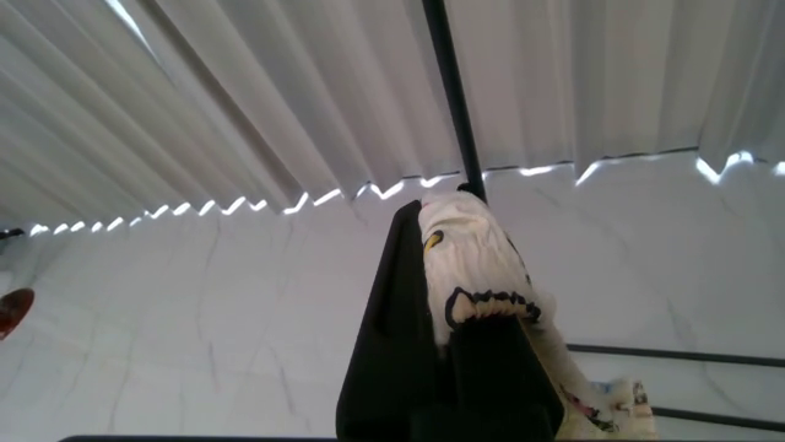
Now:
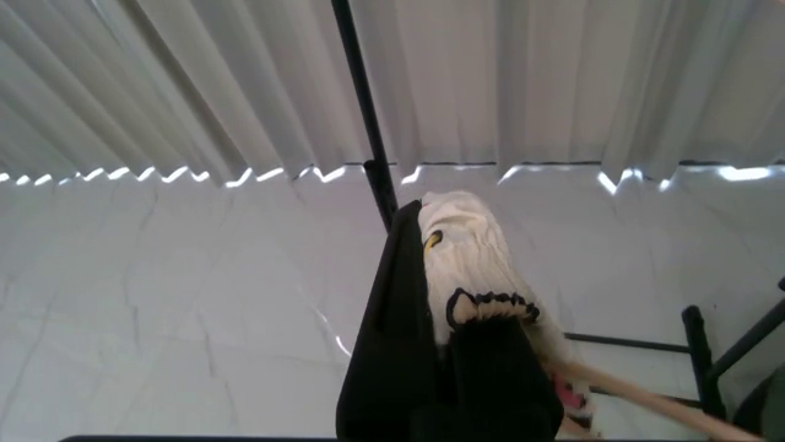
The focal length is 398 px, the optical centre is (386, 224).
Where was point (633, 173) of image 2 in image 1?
[741, 157]
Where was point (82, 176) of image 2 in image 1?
[150, 214]
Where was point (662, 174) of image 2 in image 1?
[778, 156]
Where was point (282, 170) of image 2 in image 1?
[339, 191]
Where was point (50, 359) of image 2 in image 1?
[136, 398]
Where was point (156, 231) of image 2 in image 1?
[221, 264]
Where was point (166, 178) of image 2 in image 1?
[225, 210]
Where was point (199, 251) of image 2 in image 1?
[265, 281]
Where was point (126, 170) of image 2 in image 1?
[188, 205]
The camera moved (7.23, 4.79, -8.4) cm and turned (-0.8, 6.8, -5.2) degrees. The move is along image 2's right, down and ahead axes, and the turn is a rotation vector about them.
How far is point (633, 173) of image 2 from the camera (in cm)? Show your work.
In image 1: (741, 157)
Lens distortion: too large to triangulate
Depth ≈ 140.5 cm
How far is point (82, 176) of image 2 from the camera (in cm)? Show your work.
In image 1: (150, 214)
Lens distortion: small
With the camera's turn undone = (150, 214) rotated by (0.8, -6.8, 5.2) degrees = (83, 182)
Parallax in y = 182 - 176 = 6 px, too small to triangulate
Depth ≈ 203.4 cm
